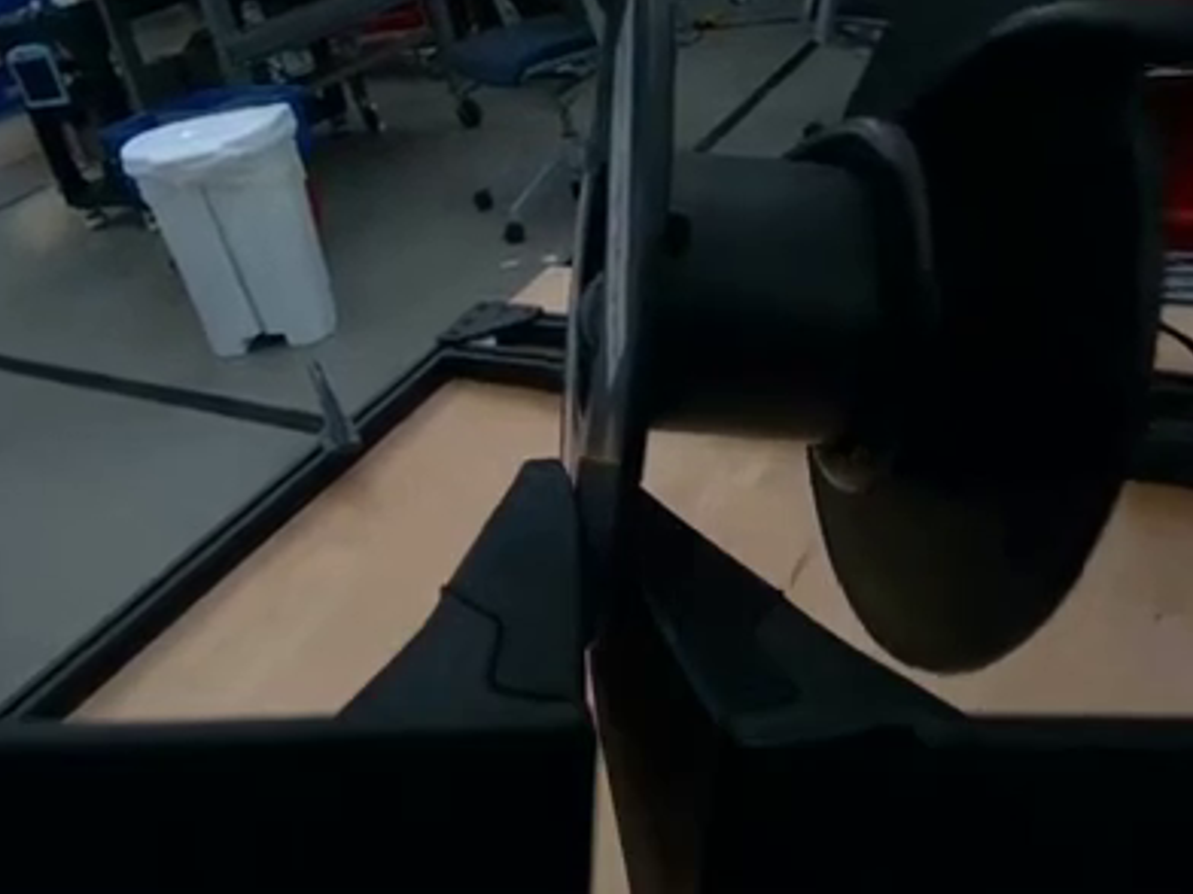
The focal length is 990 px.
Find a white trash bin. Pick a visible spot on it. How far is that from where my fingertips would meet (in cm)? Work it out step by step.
Where the fingertips would meet: at (596, 526), depth ~ 11.0 cm
White trash bin: at (211, 165), depth ~ 242.9 cm
Ahead = object depth - fingertip depth = 242.9 - 11.0 = 231.9 cm
Right of the fingertips ~ -73.5 cm
Down from the fingertips ~ -48.7 cm
Distance = sqrt(ahead**2 + right**2 + down**2) = sqrt(231.9**2 + (-73.5)**2 + (-48.7)**2) = 248.1 cm
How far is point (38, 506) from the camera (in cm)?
223.5
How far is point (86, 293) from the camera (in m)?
3.45
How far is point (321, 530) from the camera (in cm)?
60.5
